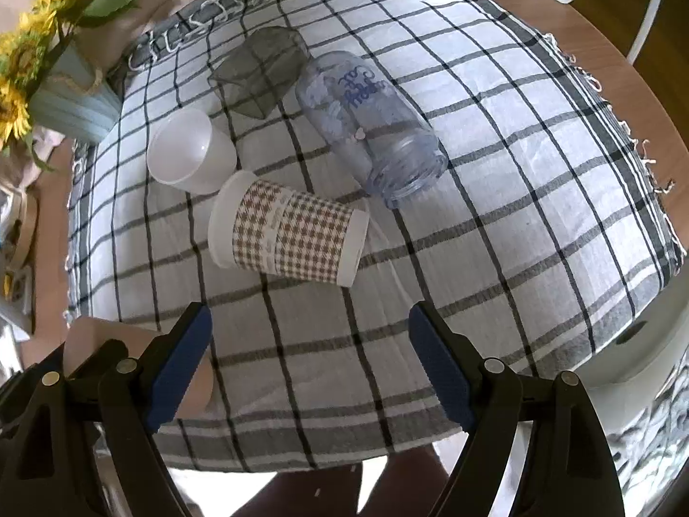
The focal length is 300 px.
> Does the sunflower pot located at 70,102 have to shift right or left so it's in the horizontal middle of the photo?
Right.
> Along the camera's axes, how far is it from the white cup located at 190,150 to the dark grey cup located at 257,71 in each of left/right, up/down and forward/back?
4.7 centimeters right / 8.0 centimeters up / 2.5 centimeters forward.
> Down or up: in the picture, where is the houndstooth paper cup located at 291,232 compared with the sunflower pot located at 70,102?
Down.
> In the frame, is the sunflower pot located at 70,102 to the right or to the left of the houndstooth paper cup located at 291,232?
Left.
> Would you say the houndstooth paper cup located at 291,232 is farther from the viewer than the sunflower pot located at 70,102, or closer to the viewer?
Closer.
